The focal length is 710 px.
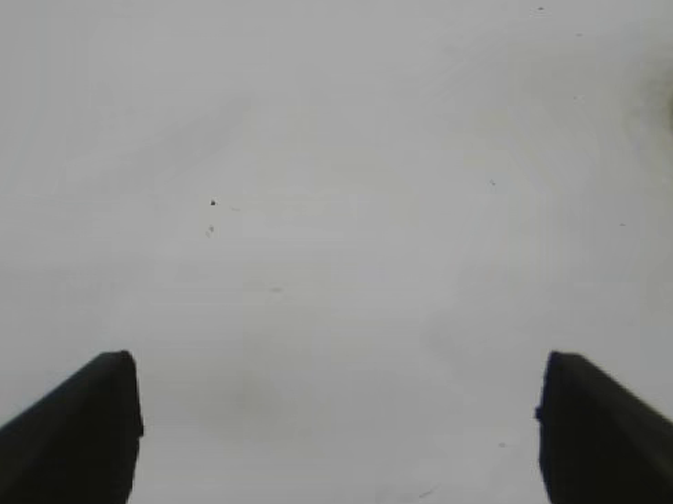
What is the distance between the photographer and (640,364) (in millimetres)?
370

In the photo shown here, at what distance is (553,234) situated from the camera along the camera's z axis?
417 mm

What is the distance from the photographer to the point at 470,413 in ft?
1.171

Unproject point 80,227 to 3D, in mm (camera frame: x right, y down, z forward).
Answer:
(-152, -14, 426)

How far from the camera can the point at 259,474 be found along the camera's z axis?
0.343 meters

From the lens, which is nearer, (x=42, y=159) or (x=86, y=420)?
(x=86, y=420)

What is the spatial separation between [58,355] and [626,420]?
34.0cm

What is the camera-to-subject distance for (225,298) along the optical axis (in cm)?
39.7

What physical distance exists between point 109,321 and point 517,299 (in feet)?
0.733

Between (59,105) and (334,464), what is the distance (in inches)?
12.12

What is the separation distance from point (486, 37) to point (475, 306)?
0.743 feet

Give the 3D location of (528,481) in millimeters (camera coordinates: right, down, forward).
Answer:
(91, 108, 338)

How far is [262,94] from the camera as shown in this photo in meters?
0.487

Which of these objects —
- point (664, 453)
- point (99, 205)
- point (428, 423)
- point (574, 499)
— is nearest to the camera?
point (664, 453)

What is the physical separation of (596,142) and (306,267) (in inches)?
8.12

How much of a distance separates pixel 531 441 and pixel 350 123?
23.2 centimetres

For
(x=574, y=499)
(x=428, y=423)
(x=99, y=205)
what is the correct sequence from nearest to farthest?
1. (x=574, y=499)
2. (x=428, y=423)
3. (x=99, y=205)

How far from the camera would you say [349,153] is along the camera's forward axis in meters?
0.455

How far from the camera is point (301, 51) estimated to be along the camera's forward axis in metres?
0.511

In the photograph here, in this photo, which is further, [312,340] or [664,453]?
[312,340]

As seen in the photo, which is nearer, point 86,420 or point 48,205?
point 86,420

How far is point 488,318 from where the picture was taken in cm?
38.7

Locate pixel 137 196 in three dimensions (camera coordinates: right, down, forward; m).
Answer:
(-0.122, -0.034, 0.439)
